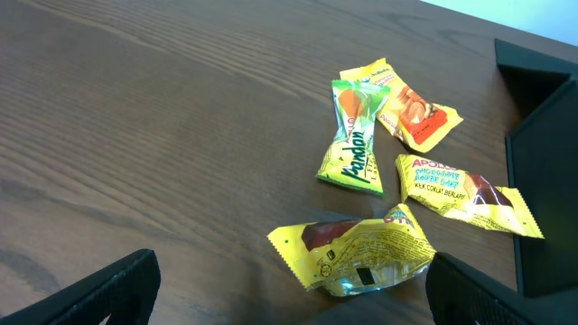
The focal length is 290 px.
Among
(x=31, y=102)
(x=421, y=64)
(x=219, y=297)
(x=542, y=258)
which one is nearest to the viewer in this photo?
(x=219, y=297)

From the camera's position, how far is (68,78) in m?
0.287

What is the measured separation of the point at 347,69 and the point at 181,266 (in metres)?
0.281

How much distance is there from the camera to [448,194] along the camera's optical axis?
0.236m

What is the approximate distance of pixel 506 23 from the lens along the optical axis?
50.7 cm

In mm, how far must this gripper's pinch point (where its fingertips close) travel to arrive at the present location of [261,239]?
123

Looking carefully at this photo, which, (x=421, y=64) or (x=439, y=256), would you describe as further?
(x=421, y=64)

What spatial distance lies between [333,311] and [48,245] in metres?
0.194

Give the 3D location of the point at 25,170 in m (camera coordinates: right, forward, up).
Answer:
(-0.204, 0.223, -0.006)

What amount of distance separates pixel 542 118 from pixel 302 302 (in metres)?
0.274

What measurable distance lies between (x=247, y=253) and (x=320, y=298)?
5.8 centimetres

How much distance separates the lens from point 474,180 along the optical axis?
24.0 centimetres

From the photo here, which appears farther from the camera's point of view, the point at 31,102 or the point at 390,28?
the point at 390,28

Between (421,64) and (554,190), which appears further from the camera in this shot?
(421,64)

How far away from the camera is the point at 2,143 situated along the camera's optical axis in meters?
0.234

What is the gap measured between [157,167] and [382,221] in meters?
0.179

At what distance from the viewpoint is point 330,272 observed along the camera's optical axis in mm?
177

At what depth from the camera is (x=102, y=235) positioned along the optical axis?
201 millimetres

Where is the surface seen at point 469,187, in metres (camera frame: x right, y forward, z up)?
(0.145, 0.237, -0.020)

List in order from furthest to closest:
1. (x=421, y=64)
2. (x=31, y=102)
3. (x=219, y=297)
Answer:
1. (x=421, y=64)
2. (x=31, y=102)
3. (x=219, y=297)

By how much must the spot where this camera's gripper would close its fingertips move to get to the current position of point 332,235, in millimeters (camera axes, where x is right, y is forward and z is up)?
(27, 91, -12)

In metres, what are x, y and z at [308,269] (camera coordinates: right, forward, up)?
(0.010, 0.177, -0.065)

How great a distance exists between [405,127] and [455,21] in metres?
0.327

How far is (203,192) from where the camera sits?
231 mm

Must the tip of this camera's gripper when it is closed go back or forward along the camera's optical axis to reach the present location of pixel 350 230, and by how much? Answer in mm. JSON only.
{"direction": "forward", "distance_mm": 90}

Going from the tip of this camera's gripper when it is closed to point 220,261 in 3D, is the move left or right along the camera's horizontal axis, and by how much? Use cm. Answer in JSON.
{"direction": "left", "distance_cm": 4.7}

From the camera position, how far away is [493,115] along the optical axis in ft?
1.111
